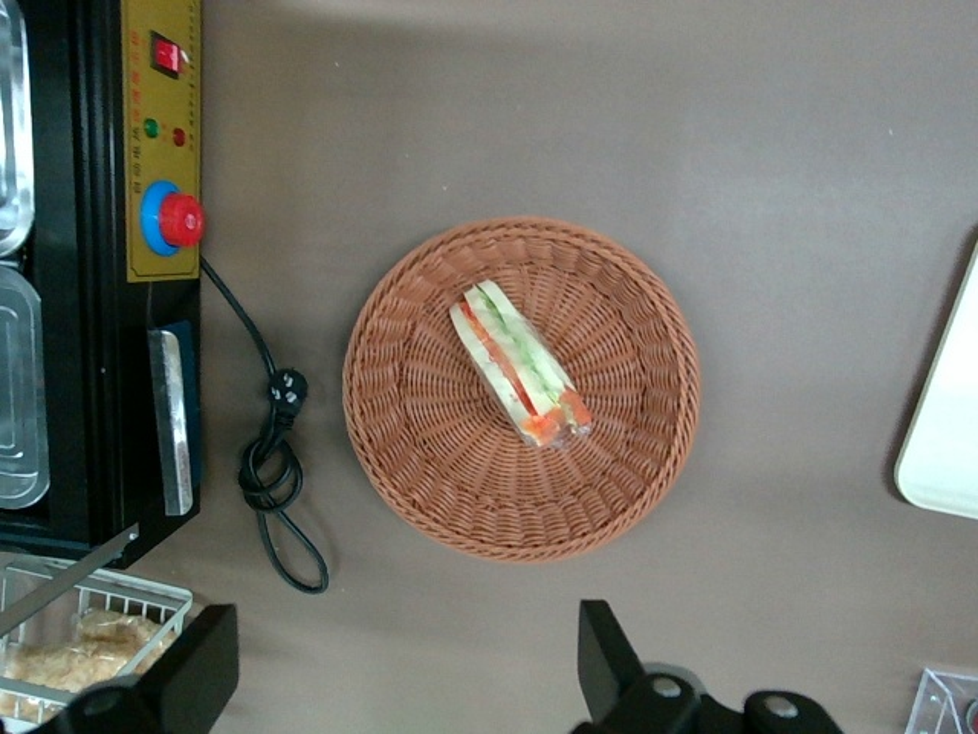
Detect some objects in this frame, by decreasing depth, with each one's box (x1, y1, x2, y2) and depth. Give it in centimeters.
clear plastic box: [0, 558, 193, 734]; 59.1 cm
bagged bread: [0, 610, 176, 720]; 57.1 cm
brown wicker basket: [344, 219, 698, 561]; 54.1 cm
black power cord: [200, 257, 329, 595]; 52.6 cm
white tray: [895, 248, 978, 518]; 52.4 cm
clear plastic container: [0, 265, 49, 509]; 43.7 cm
wrapped sandwich: [451, 281, 591, 447]; 41.6 cm
black toaster oven: [0, 0, 203, 566]; 40.7 cm

